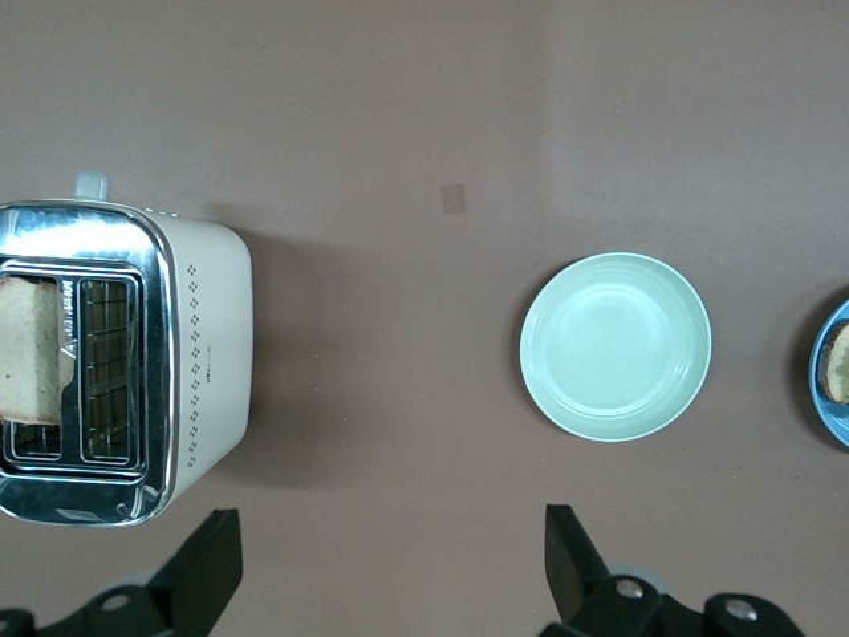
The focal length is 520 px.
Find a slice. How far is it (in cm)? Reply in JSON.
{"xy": [28, 304], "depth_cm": 36.6}
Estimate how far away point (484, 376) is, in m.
0.559
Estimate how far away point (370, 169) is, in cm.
53.6
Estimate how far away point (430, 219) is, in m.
0.541
